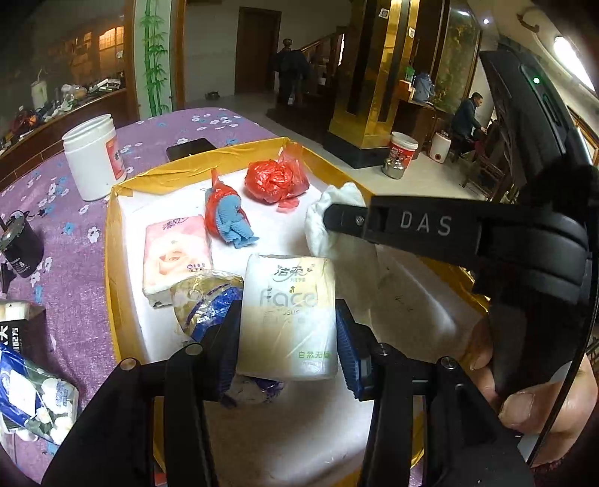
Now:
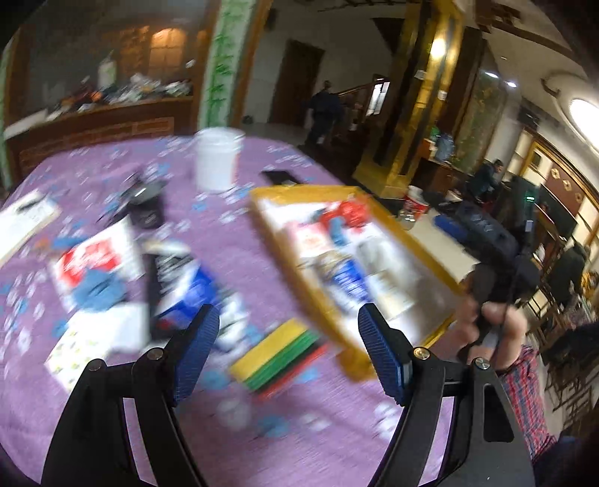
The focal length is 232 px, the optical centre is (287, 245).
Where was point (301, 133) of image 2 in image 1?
[272, 98]
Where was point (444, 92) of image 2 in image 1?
[412, 29]
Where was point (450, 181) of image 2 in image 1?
[436, 123]
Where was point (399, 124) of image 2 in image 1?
[368, 69]
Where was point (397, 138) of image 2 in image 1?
[369, 84]
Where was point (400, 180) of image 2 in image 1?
[381, 126]
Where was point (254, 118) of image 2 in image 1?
[218, 92]
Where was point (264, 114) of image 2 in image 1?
[230, 87]
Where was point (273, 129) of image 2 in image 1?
[243, 99]
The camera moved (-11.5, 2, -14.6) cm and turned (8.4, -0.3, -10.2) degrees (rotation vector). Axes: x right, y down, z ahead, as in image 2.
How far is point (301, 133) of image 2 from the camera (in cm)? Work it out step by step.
In image 1: (272, 98)
Lens distortion: too large to triangulate
Depth by eye ≈ 398.6 cm
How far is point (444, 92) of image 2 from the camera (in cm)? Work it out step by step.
In image 1: (412, 29)
Lens distortion: too large to triangulate
Depth by eye ≈ 137.0 cm
